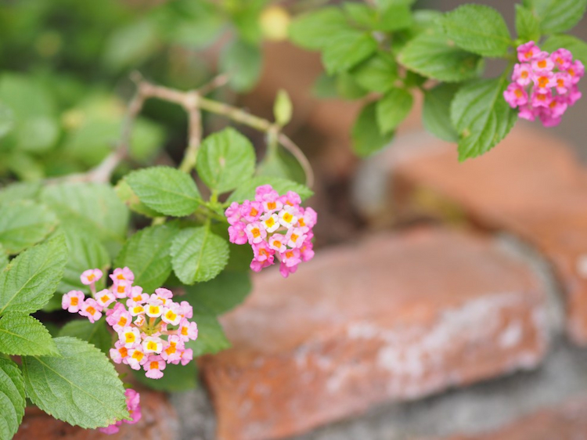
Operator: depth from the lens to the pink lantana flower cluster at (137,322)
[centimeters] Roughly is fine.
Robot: Maybe 33 cm.
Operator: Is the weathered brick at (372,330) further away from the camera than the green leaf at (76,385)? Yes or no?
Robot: yes
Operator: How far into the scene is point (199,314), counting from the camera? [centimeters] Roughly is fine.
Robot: It's 38 cm away.
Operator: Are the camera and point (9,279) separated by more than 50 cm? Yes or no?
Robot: no
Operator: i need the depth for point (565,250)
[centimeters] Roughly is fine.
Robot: I'd say 53 cm.
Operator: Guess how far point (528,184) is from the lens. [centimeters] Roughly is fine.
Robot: 61 cm, roughly.
